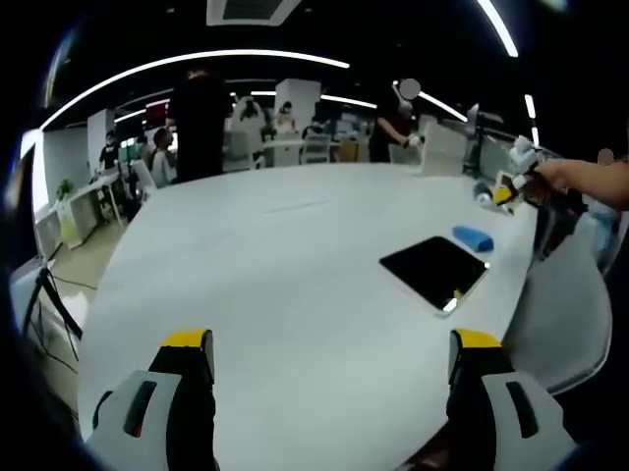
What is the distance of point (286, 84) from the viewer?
3.671 m

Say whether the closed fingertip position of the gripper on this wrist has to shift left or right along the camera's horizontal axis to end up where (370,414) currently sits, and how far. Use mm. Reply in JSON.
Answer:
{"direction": "right", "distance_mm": 48}

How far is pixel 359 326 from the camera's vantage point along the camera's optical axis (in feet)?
0.842

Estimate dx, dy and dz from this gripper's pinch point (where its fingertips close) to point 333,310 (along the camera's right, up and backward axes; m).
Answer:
(0.014, -0.049, -0.156)

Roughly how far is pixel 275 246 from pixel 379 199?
0.448m

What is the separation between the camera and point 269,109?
12.840ft

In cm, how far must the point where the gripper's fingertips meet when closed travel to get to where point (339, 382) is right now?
12.3

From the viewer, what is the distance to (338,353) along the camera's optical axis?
220 mm

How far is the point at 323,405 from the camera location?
161 mm

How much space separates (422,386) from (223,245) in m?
0.433

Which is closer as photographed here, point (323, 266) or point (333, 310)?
point (333, 310)

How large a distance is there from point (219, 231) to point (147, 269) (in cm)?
20.6

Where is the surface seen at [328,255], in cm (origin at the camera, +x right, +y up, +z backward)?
(0.7, -3.1, -39.8)

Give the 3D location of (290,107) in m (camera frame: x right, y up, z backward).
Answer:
(-0.737, 2.803, -3.748)

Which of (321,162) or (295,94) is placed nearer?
(321,162)

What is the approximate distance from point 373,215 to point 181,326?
0.532 metres

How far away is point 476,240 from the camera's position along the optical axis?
434mm

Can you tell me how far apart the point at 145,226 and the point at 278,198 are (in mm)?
467

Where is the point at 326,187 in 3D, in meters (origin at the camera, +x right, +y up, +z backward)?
(0.006, 0.203, -0.808)

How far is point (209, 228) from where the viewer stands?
0.479 m

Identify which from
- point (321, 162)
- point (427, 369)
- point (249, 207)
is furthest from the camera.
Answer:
point (321, 162)

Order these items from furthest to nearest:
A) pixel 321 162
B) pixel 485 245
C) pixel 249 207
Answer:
pixel 321 162 → pixel 249 207 → pixel 485 245

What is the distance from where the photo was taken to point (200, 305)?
26.3 centimetres

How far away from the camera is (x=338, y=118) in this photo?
4.173 metres

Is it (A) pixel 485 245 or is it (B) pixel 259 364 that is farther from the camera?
(A) pixel 485 245

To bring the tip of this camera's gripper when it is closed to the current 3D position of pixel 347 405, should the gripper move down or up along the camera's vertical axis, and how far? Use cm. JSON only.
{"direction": "down", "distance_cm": 11.9}

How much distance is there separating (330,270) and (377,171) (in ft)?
3.363
